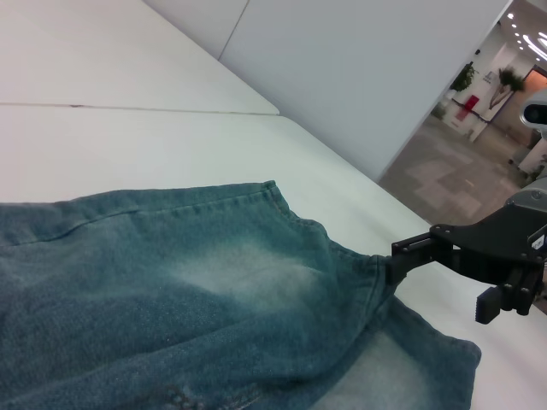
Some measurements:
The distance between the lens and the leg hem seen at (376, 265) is 453 millimeters.
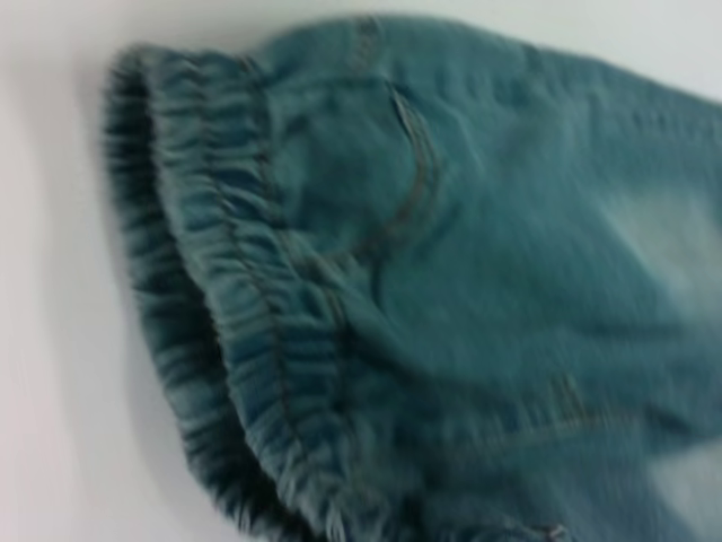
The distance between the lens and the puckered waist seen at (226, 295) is 215 millimeters.
